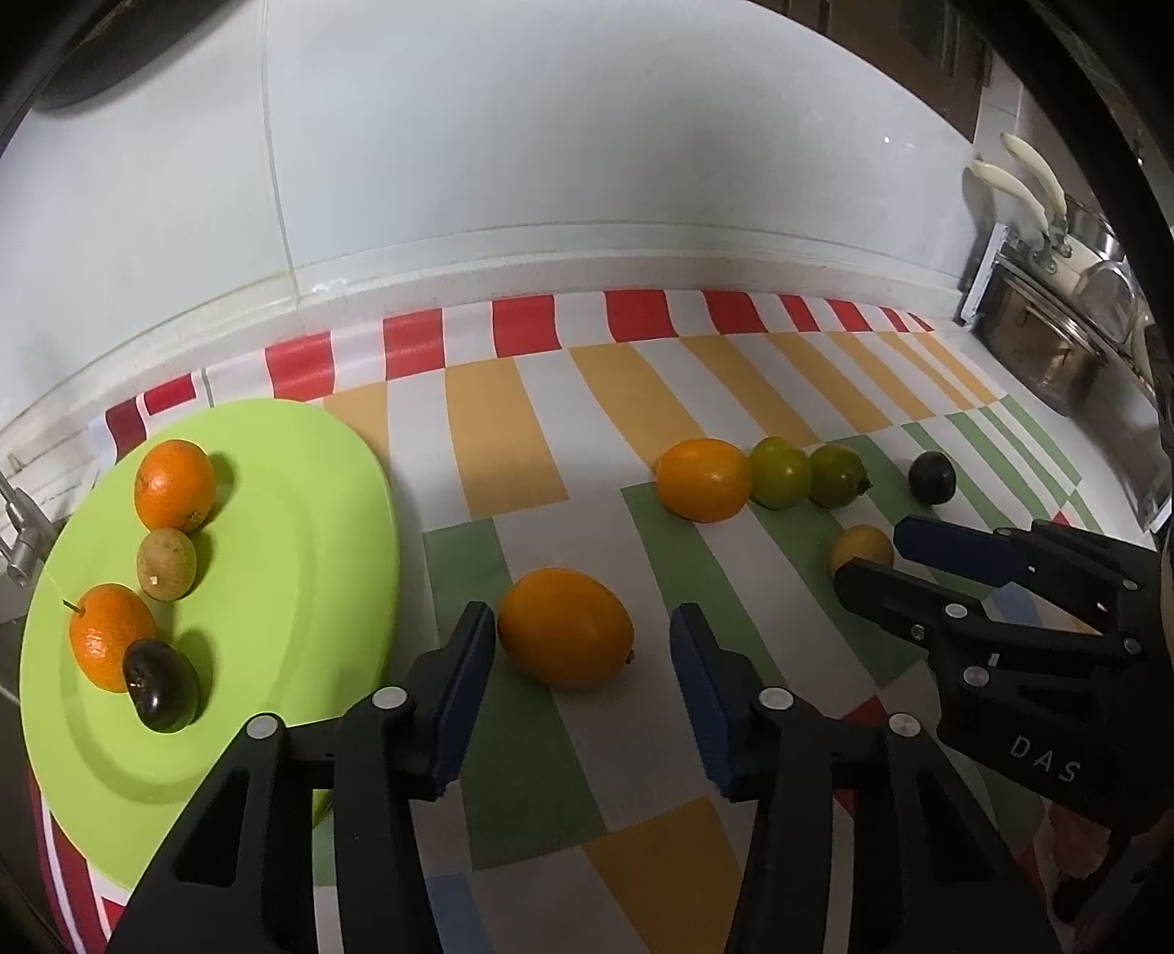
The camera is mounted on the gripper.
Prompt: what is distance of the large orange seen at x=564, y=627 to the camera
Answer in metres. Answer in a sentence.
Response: Looking through the camera, the large orange seen at x=564, y=627 is about 0.112 m away.

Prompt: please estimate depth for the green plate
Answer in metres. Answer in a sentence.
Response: From where the picture was taken, the green plate is about 0.123 m away.

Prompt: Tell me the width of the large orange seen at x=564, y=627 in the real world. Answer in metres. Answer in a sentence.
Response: The large orange seen at x=564, y=627 is approximately 0.037 m in width.

